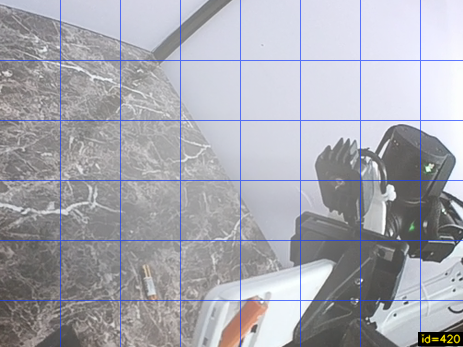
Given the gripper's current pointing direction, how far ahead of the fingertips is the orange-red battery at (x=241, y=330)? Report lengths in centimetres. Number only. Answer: 3.4
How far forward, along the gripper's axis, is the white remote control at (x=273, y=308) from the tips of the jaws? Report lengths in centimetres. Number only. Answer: 5.3
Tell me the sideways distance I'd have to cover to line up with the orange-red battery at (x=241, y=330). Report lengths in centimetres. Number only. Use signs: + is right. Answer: 1.4
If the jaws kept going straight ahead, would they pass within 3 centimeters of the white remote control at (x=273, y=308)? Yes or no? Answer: no
